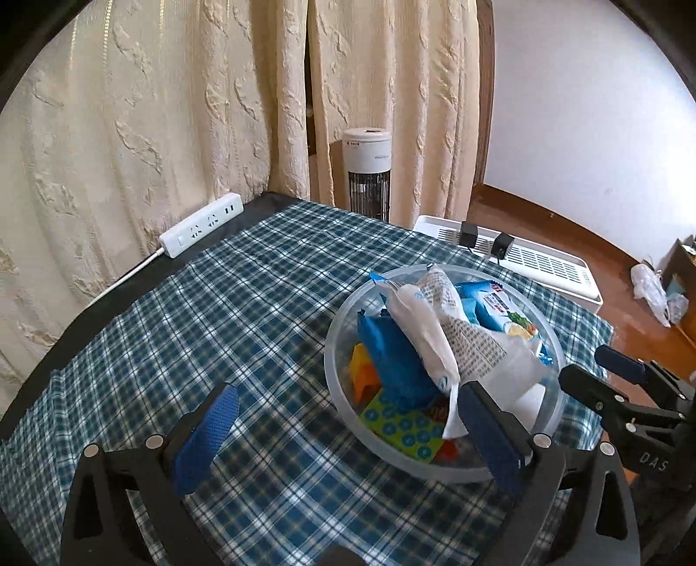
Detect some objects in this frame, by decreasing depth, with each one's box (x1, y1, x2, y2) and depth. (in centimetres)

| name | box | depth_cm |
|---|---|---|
| black power adapter | [458, 221, 478, 248] | 57.4 |
| black power adapter | [491, 232, 514, 262] | 53.2 |
| white tower heater | [342, 128, 392, 222] | 52.9 |
| white power strip | [159, 193, 243, 258] | 40.0 |
| clear plastic bowl | [324, 264, 566, 483] | 23.3 |
| orange wrapper | [349, 343, 381, 405] | 19.5 |
| white plastic wrapper | [375, 280, 459, 395] | 17.9 |
| blue snack wrapper | [357, 310, 441, 410] | 16.3 |
| green snack package | [360, 390, 444, 463] | 16.2 |
| white plastic wrapper | [418, 266, 547, 439] | 12.5 |

